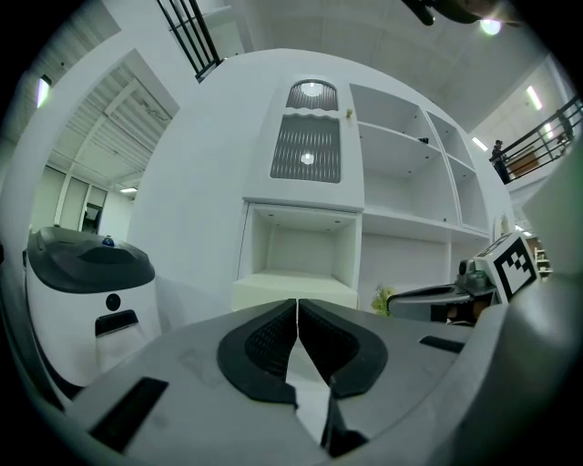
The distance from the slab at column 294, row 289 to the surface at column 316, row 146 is 35.5 centimeters.
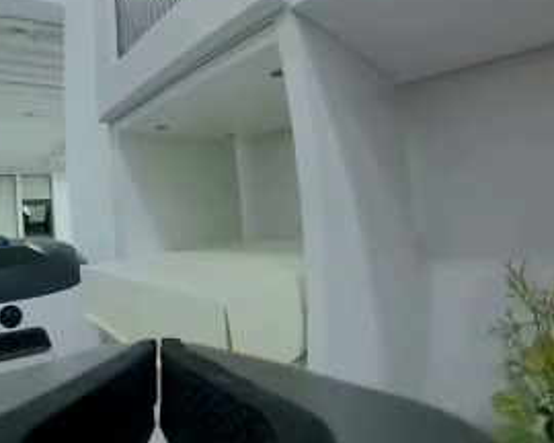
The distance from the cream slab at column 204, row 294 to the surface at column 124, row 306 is 11.0 centimeters.
